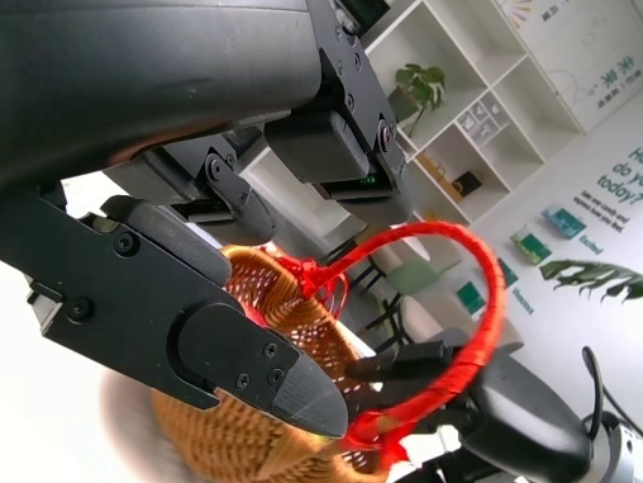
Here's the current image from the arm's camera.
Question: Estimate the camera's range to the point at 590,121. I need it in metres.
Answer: 3.499 m

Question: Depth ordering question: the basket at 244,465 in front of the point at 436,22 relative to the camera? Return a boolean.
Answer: true

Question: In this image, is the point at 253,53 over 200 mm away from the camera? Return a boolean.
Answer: false

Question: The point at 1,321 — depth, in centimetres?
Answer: 29.3 cm

